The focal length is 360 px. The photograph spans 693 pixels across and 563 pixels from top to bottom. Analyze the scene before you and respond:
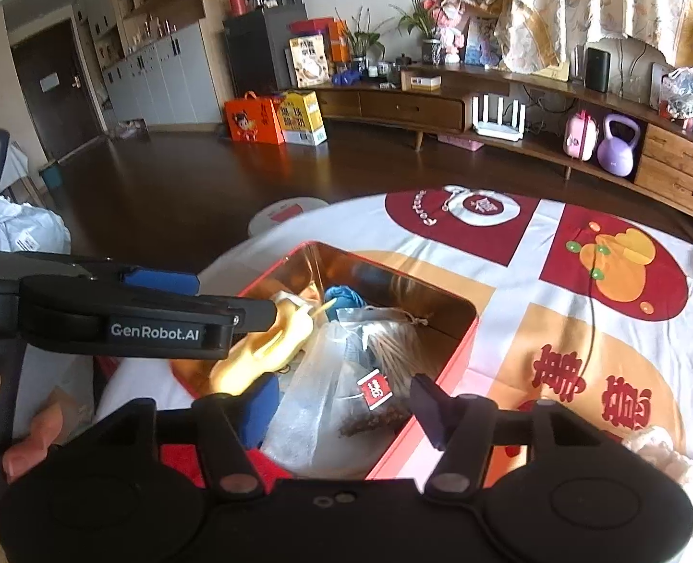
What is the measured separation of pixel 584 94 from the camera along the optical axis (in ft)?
3.71

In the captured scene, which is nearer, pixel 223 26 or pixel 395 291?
pixel 395 291

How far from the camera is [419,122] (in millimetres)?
1662

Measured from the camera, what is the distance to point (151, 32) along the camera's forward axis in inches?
102.12

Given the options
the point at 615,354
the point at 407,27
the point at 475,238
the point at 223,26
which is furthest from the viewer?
the point at 223,26

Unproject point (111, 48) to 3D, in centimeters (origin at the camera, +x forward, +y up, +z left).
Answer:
(298.1, 290.8, 287.1)

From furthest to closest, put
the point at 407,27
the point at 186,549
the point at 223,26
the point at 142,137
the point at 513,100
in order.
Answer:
the point at 142,137 > the point at 223,26 > the point at 407,27 > the point at 513,100 > the point at 186,549

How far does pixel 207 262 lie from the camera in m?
1.36

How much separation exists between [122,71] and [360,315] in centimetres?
441.5

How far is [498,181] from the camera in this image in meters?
1.50

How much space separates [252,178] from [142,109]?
2545mm

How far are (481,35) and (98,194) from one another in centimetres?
279.4

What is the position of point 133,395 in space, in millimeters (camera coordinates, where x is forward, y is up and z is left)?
(305, -114, 217)

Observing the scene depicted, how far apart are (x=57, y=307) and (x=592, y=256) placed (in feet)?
1.64

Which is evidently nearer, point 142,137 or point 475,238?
point 475,238

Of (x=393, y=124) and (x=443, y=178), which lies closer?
(x=443, y=178)

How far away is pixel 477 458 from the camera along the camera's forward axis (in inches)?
2.44

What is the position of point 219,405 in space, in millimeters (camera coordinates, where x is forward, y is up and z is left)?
(87, -32, 34)

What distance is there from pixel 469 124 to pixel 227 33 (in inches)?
67.28

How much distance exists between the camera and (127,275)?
7.90 inches

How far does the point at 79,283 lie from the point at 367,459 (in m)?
0.20

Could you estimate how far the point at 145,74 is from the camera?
2727mm

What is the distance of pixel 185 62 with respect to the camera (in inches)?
91.32
